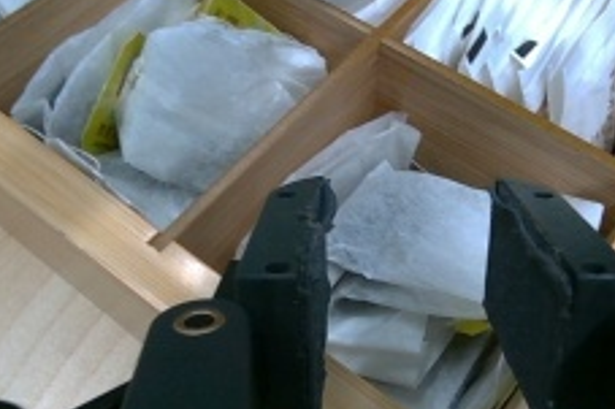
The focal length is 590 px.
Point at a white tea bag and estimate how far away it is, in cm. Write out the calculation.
Pixel: (223, 77)
Edge pixels: (128, 161), (261, 33)
Size in pixels = √((261 - 128)² + (161 - 33)²) = 185 px
Physical size ≈ 4.5 cm
Distance = focal length × physical size / size in pixels = 590 × 4.5 / 185 = 14.4 cm
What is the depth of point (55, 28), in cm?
14.2
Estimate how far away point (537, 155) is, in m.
0.132
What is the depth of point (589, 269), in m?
0.077
